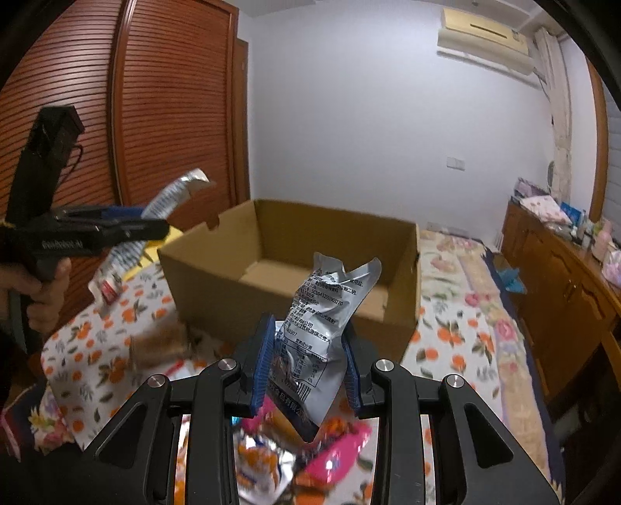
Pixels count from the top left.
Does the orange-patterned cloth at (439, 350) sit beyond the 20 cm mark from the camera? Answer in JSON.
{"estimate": true}
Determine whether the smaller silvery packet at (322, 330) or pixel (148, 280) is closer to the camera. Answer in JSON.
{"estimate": "smaller silvery packet at (322, 330)"}
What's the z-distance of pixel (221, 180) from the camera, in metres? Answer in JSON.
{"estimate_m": 1.237}
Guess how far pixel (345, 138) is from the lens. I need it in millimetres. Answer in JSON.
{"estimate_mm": 1870}
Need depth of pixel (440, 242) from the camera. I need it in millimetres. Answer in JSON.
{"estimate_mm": 1208}
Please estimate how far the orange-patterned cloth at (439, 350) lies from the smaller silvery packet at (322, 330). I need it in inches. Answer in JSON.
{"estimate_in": 10.4}
